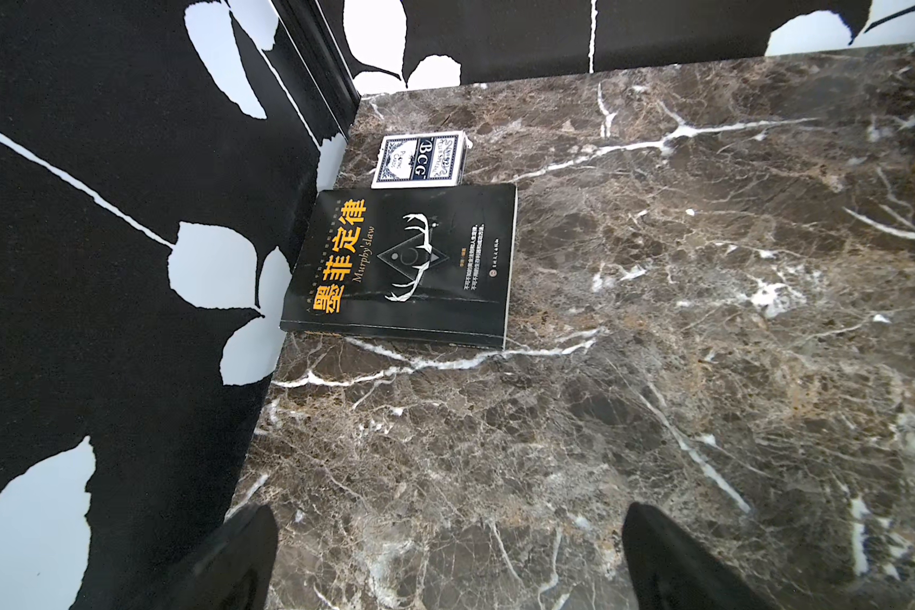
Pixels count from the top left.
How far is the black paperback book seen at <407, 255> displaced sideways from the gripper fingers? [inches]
left by 1.4

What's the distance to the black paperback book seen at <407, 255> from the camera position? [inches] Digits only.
13.1

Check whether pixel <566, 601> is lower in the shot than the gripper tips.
yes

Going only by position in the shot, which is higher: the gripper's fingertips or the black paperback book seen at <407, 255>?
the black paperback book seen at <407, 255>

